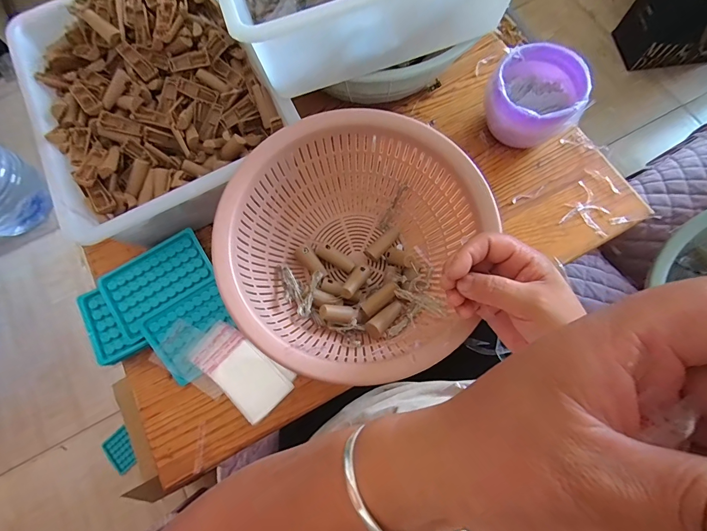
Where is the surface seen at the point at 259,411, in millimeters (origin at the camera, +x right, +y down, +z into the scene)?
(-112, 174, 433)

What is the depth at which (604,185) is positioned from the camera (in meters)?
0.48

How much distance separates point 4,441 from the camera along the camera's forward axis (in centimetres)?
92.2

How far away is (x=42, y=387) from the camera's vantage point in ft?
3.14

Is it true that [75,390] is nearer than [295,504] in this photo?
No

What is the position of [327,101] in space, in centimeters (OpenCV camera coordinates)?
(-3.8, -24.1, 53.5)

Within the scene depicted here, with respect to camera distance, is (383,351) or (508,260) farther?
(383,351)

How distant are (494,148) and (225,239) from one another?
1.255 feet

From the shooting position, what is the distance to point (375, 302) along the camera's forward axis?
429 mm

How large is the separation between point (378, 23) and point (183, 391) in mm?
471

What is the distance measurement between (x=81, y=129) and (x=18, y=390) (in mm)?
902

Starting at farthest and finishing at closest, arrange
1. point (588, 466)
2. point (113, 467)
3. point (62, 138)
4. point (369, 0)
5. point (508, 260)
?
point (113, 467), point (62, 138), point (369, 0), point (508, 260), point (588, 466)

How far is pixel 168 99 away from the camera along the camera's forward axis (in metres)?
0.46

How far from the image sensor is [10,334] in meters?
1.00

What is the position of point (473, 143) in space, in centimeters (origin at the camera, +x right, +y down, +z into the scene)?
(17.1, -17.4, 51.7)

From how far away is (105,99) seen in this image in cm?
44.8

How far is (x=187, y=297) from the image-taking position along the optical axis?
448 mm

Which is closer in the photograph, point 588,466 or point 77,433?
point 588,466

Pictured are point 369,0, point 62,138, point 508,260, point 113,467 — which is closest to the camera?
point 508,260

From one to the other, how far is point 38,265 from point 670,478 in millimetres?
1341

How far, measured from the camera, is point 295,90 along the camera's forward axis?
41.1 centimetres

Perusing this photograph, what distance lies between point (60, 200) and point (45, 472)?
35.88 inches

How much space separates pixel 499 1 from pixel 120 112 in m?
0.47
